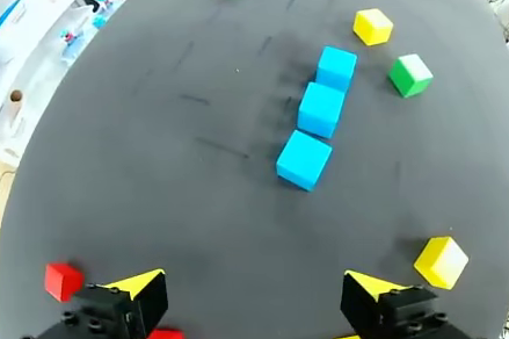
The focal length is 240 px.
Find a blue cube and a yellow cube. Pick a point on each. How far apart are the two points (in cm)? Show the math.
Blue cube: at (303, 159), depth ≈ 16.5 cm
Yellow cube: at (442, 261), depth ≈ 13.4 cm
Gap in the image plane ≈ 12.9 cm
Depth gap = 16.5 − 13.4 = 3.1 cm
Distance = √(gap in the image plane² + depth gap²) = √(12.9² + 3.1²) = 13.3 cm
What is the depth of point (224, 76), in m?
0.225
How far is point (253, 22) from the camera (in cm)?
24.0
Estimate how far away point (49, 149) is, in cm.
23.8
